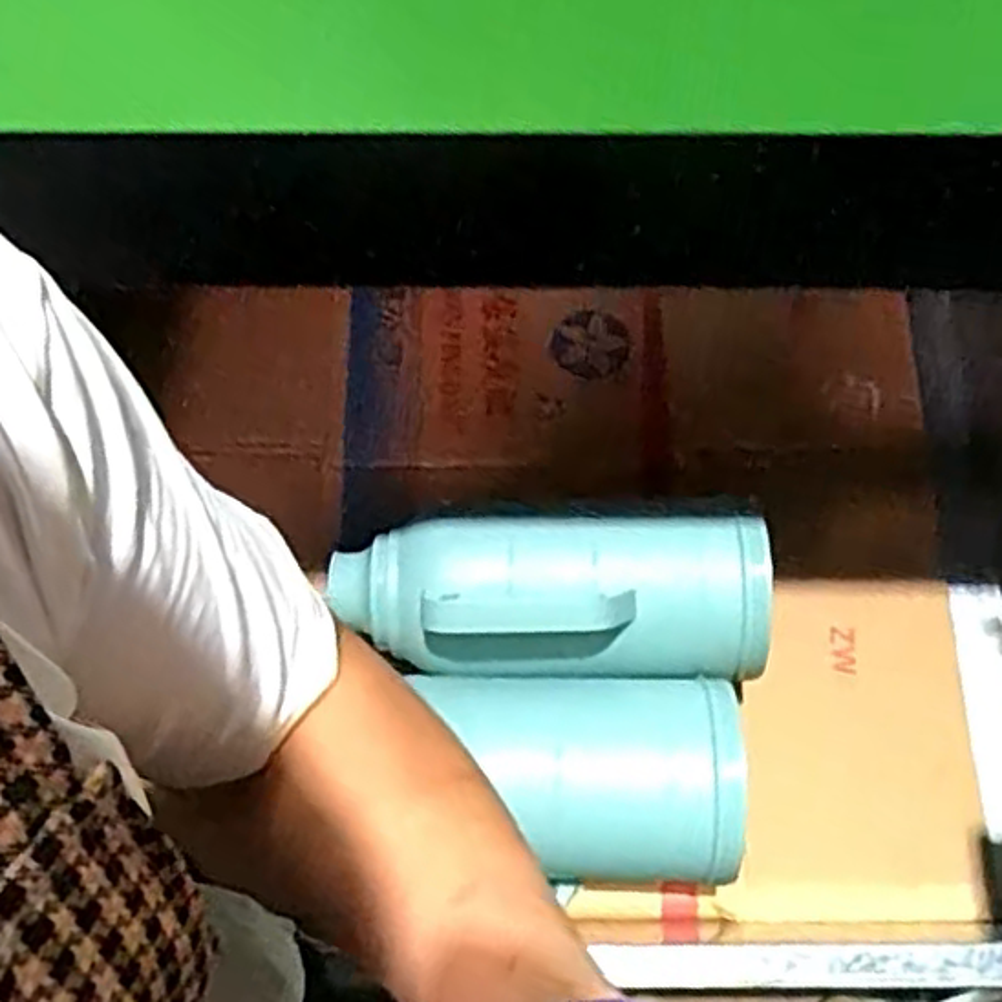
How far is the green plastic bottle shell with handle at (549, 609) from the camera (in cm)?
85.1
